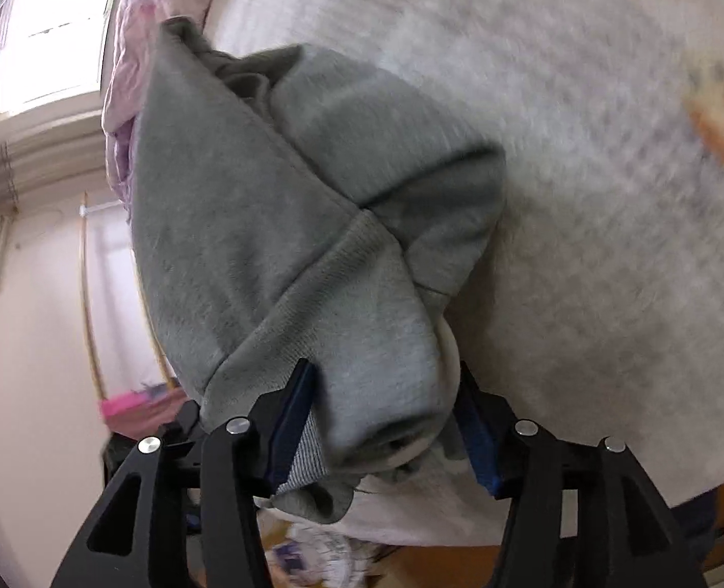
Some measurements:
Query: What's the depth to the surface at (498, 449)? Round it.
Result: The depth is 0.08 meters.
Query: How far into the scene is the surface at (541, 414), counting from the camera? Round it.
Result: I'd say 0.13 meters.
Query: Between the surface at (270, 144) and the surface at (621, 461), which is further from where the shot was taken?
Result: The surface at (270, 144), by depth.
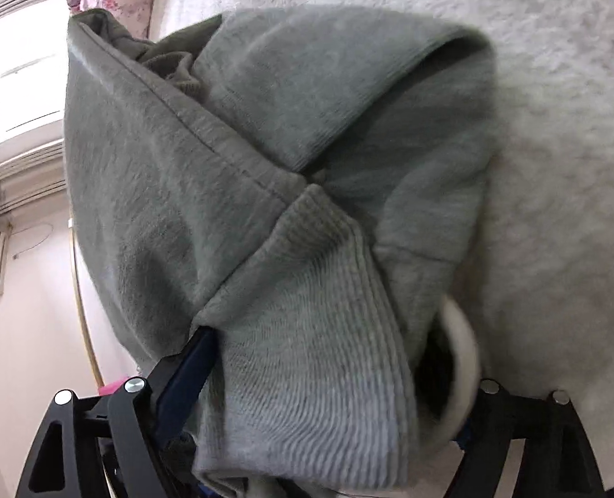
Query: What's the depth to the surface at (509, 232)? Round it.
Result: The depth is 0.07 meters.
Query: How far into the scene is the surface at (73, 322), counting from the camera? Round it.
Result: I'd say 1.53 meters.
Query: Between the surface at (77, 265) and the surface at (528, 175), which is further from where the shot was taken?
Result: The surface at (77, 265), by depth.
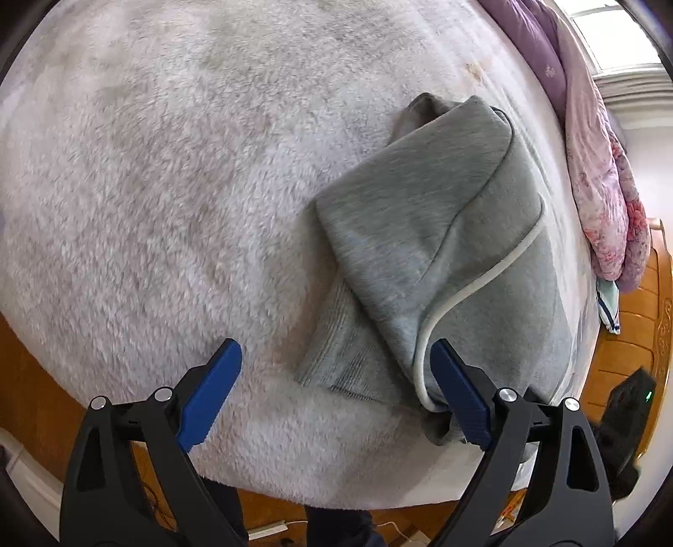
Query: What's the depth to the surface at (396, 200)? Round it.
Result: The depth is 0.13 meters.
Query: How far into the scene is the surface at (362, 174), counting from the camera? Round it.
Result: I'd say 0.13 meters.
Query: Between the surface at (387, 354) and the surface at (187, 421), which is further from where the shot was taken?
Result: The surface at (387, 354), by depth.
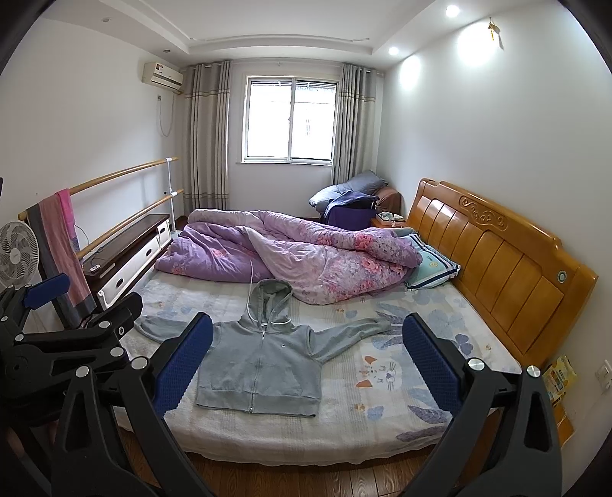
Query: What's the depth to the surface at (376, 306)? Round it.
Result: The depth is 1.12 meters.
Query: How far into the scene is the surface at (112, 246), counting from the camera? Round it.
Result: I'd say 1.64 meters.
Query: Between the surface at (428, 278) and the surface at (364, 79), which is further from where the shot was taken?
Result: The surface at (364, 79), by depth.
